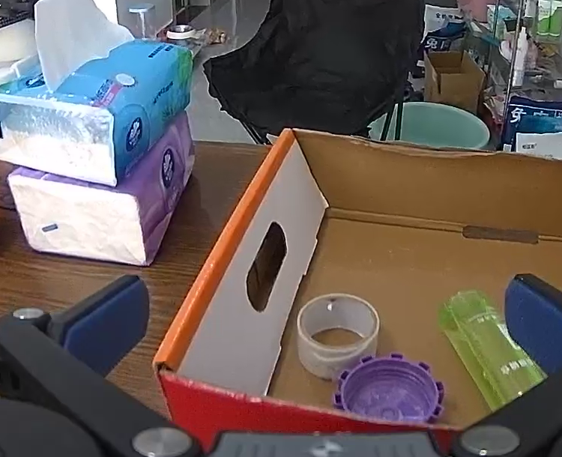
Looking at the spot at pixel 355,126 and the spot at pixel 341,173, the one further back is the spot at pixel 355,126.
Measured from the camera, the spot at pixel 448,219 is 16 inches away.
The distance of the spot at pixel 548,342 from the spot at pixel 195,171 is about 16 inches.
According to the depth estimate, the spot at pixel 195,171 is 19 inches from the camera.
